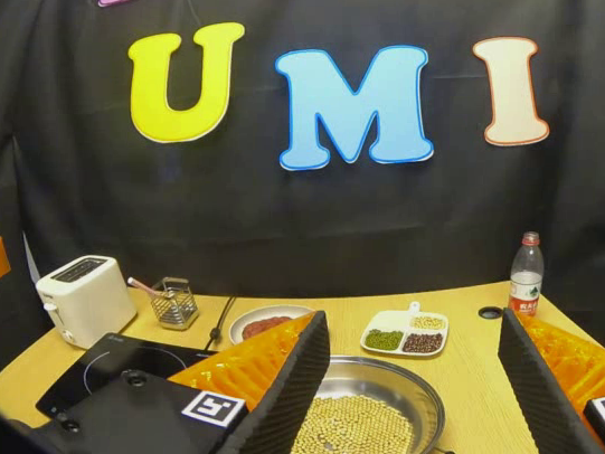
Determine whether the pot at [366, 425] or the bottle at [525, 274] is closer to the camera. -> pot
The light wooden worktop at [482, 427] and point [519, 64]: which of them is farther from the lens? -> point [519, 64]
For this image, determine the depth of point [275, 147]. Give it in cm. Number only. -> 80.1
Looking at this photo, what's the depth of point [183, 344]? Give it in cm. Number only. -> 70.3
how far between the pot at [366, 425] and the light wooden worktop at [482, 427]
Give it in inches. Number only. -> 6.2
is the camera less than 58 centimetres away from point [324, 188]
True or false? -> False
